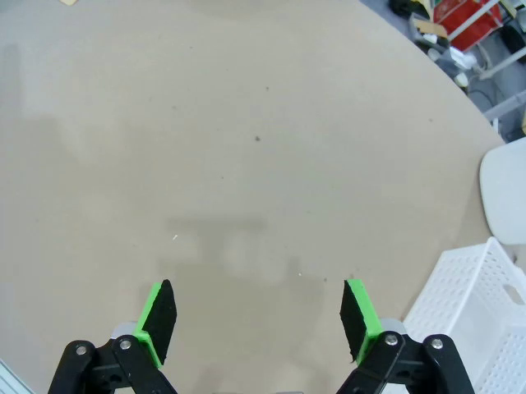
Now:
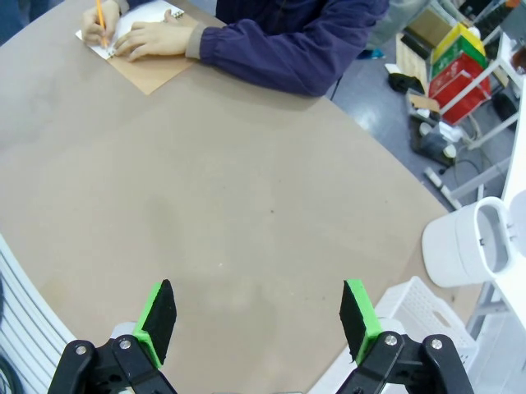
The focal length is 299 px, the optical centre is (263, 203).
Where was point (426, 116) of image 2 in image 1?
[433, 41]
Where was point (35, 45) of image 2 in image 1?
out of view
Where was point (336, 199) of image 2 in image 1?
[360, 115]
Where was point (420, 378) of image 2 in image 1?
on the gripper
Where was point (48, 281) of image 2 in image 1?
out of view
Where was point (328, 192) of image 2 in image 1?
[347, 104]
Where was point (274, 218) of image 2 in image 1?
[263, 149]
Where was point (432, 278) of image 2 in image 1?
[494, 232]
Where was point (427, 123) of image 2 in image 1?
[435, 49]
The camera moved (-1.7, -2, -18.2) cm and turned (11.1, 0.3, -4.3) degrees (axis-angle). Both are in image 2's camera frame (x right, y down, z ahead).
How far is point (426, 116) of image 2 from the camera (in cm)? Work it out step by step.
In image 1: (433, 41)
Lens distortion: too large to triangulate
Depth by eye ≈ 171.0 cm
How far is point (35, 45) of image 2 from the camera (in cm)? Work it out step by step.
In image 1: out of view, so can't triangulate
Depth by eye ≈ 45.9 cm
